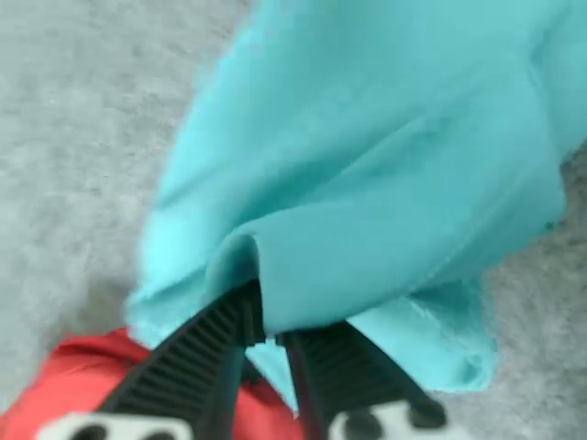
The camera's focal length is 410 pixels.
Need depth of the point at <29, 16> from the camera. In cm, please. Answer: 20.6 cm
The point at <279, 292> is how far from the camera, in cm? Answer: 11.8 cm
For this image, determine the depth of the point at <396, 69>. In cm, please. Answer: 14.2 cm
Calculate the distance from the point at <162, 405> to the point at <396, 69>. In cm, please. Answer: 12.3 cm
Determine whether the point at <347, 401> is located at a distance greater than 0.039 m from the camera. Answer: yep
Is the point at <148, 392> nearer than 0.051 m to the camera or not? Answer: nope
